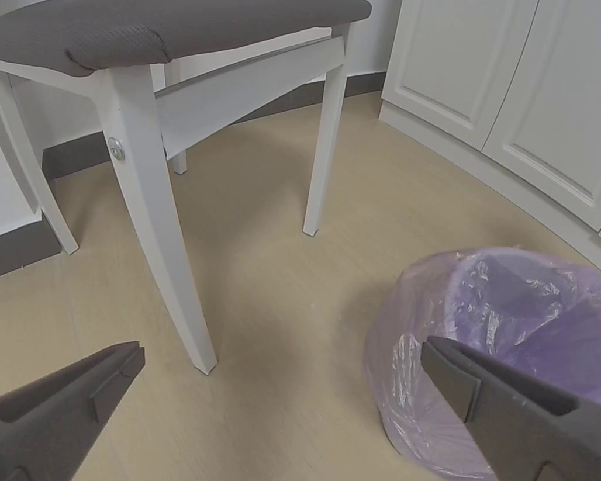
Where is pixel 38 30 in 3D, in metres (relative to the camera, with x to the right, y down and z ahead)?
(-0.145, -0.113, 0.106)

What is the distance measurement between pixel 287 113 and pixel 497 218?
751 millimetres

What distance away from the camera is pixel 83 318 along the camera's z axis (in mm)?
429

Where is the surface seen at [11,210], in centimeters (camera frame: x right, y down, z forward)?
(-50.0, -3.5, 39.1)

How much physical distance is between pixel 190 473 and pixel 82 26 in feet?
1.499

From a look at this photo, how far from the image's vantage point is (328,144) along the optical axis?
1.532ft

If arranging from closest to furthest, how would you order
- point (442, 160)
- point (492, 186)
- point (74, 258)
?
point (74, 258) → point (492, 186) → point (442, 160)

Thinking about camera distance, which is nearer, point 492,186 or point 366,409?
point 366,409

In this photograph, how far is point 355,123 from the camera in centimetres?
101.6

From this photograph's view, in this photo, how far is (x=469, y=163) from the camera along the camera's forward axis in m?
0.851

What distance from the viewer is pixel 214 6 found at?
12.8cm

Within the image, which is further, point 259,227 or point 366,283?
point 259,227

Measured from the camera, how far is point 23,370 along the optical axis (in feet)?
1.139

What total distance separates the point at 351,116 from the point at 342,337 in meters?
0.839

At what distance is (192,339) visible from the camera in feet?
1.051

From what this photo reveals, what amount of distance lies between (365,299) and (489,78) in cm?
67.7

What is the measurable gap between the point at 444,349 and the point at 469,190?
866 mm

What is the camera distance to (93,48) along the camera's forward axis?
9.3 cm

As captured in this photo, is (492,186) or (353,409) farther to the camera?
(492,186)

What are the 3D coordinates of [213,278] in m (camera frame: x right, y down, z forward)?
(-0.154, 0.070, 0.526)

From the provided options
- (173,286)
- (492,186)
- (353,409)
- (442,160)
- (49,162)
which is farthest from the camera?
(442,160)

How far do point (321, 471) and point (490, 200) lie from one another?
794 millimetres

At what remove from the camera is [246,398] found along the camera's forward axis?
1.314ft
